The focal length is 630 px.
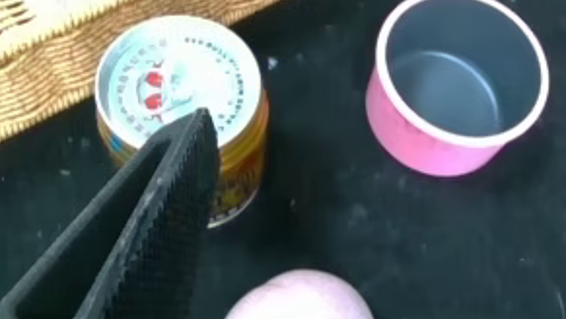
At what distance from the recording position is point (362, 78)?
35.2 cm

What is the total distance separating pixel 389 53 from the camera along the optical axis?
0.323 meters

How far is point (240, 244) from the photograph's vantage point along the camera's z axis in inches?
12.40

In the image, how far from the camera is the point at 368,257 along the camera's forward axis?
31.5 cm

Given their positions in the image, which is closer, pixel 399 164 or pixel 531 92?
pixel 531 92

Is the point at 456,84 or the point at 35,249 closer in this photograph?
the point at 35,249

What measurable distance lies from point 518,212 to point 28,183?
24.5 cm

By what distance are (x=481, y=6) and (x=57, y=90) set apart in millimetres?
211

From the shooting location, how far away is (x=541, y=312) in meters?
0.308

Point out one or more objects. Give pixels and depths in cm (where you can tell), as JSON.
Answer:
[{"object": "pink pot", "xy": [458, 88], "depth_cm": 34.5}, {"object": "gold can", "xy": [183, 104]}]

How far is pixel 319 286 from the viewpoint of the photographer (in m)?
0.265

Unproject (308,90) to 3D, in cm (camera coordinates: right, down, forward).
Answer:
(1.5, -3.8, 34.7)

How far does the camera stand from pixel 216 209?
0.971 ft

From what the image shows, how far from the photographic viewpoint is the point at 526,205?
32.9 cm

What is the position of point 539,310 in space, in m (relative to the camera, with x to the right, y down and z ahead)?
(0.132, 0.078, 0.309)

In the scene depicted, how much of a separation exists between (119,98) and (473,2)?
0.181 meters

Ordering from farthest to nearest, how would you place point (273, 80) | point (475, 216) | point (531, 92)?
point (273, 80) → point (475, 216) → point (531, 92)

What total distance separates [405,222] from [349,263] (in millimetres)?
37
